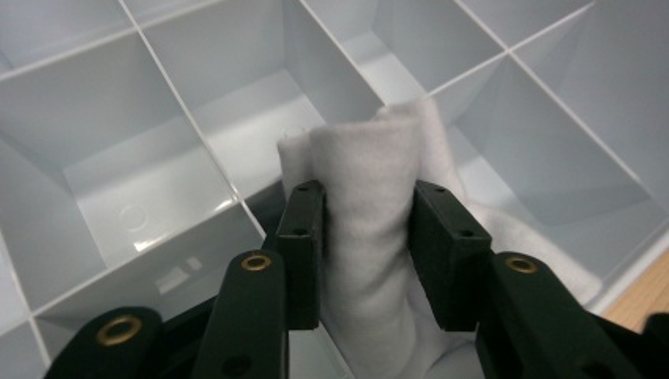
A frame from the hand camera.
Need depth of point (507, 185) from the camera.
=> 26.9 centimetres
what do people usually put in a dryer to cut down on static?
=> dryer sheets
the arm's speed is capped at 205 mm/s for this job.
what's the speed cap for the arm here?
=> the arm's speed is capped at 205 mm/s.
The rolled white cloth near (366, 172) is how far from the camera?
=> 9.4 centimetres
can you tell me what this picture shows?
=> a black robot gripper is pinching a bundled light grey or white piece of fabric above a pale tray split into compartments.
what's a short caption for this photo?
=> gripper holding pale fabric over a divided tray
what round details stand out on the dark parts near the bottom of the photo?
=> brass-coloured rings around holes
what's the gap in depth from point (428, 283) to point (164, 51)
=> 11.9 centimetres
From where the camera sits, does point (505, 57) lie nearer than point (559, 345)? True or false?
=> false
